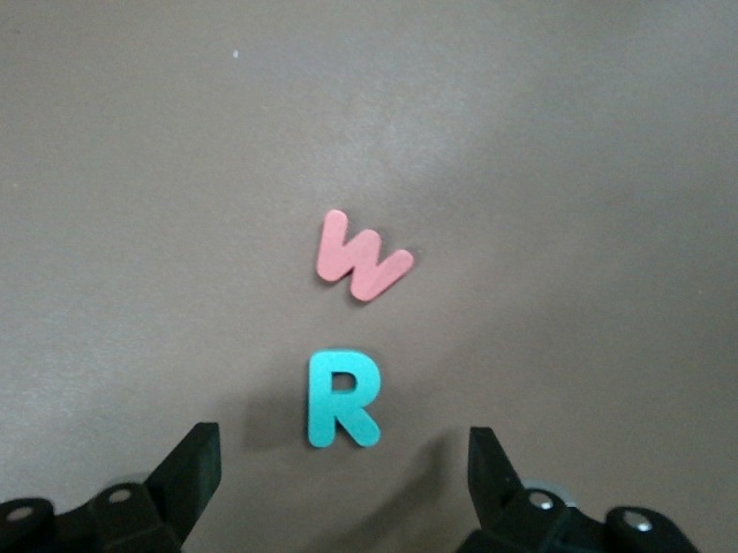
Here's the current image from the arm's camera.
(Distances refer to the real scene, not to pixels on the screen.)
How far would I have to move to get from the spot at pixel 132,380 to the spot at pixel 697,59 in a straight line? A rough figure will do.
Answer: 10 inches
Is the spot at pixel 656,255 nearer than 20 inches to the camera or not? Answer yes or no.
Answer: Yes
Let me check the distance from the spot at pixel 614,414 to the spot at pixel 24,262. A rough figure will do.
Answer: 9 inches
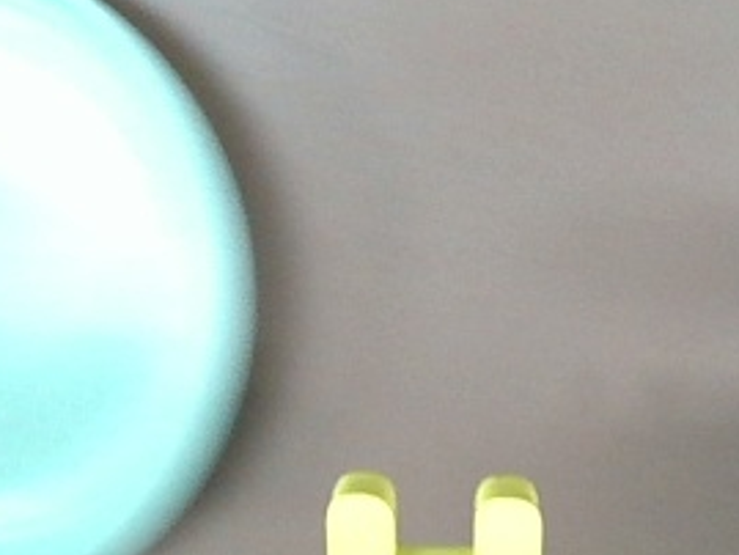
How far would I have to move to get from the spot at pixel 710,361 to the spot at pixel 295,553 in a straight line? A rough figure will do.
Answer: 5 inches
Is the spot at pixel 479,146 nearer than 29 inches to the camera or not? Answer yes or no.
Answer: Yes
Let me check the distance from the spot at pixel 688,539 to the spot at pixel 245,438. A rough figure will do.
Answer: 5 inches
